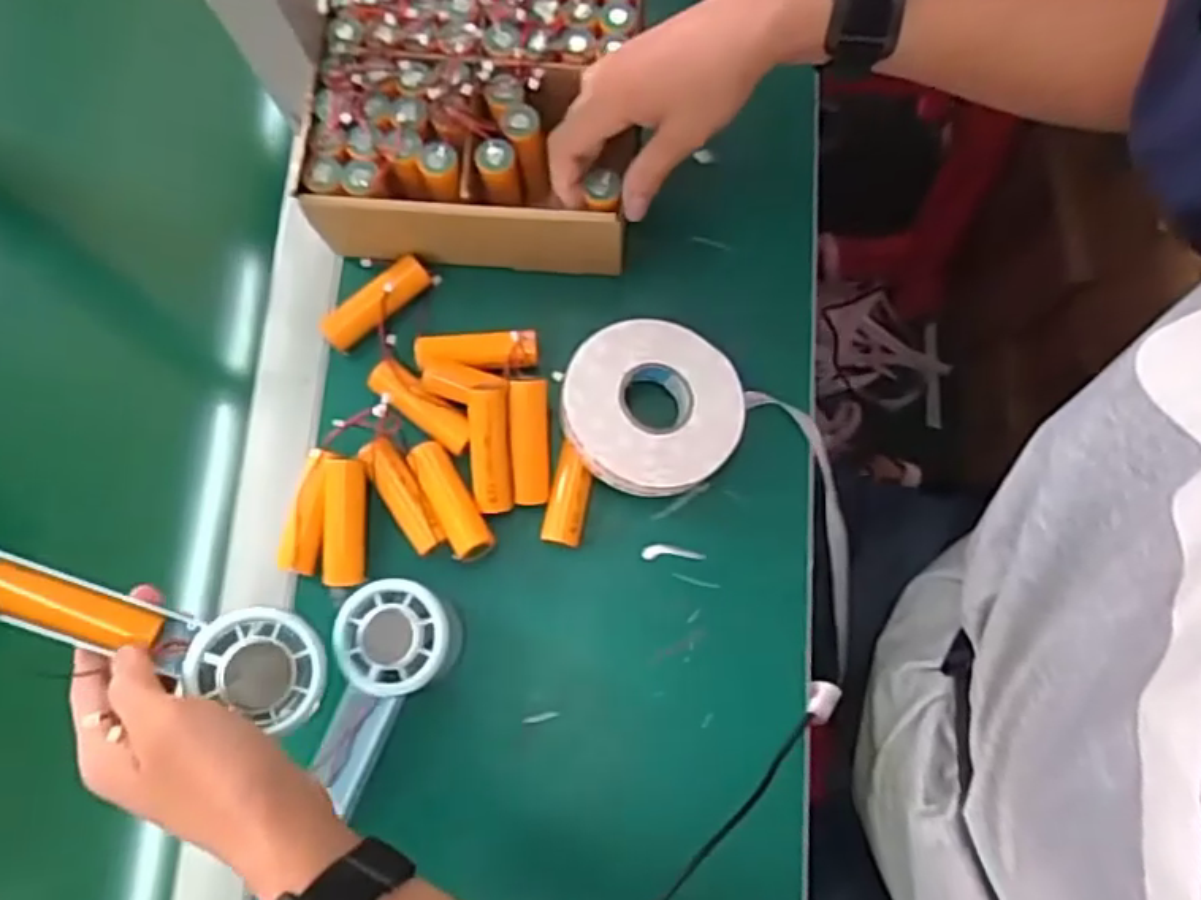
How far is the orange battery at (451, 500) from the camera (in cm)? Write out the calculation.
Edge pixels: (420, 443), (479, 555)
Physical size ≈ 7.1 cm
Size in the image = √((479 - 420)² + (555 - 443)²) = 127 px
Focal length ≈ 880 px
Distance from the camera = focal length · physical size / size in the image = 880 · 7.1 / 127 = 49.2 cm
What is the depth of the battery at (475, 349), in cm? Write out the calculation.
Edge pixels: (414, 355), (538, 348)
Physical size ≈ 7.5 cm
Size in the image = √((538 - 414)² + (355 - 348)²) = 124 px
Distance from the camera = focal length · physical size / size in the image = 880 · 7.5 / 124 = 53.2 cm
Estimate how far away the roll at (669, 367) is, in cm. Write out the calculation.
Edge pixels: (560, 407), (746, 407)
Physical size ≈ 10.7 cm
Size in the image = 746 - 560 = 186 px
Distance from the camera = focal length · physical size / size in the image = 880 · 10.7 / 186 = 50.6 cm
